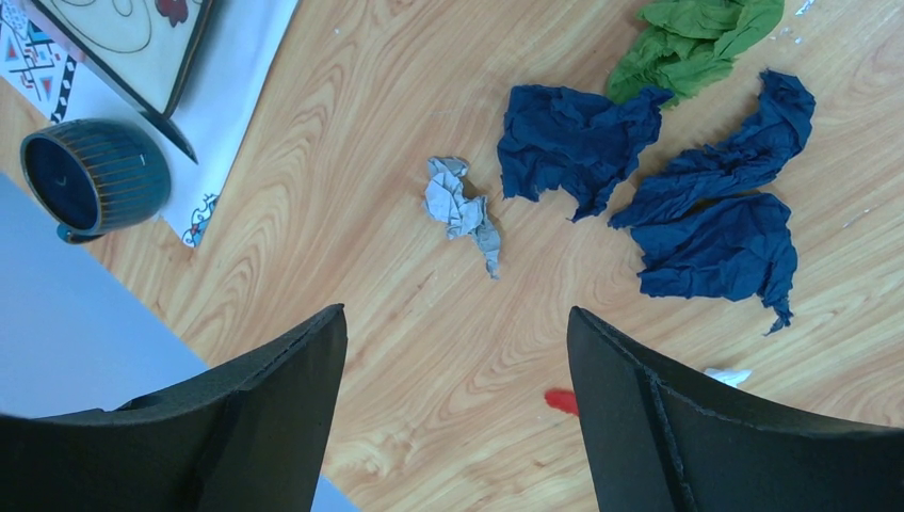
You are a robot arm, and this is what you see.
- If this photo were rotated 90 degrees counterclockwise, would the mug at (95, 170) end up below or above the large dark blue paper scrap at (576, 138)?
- Below.
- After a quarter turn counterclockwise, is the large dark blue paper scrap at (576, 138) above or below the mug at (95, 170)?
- Above.
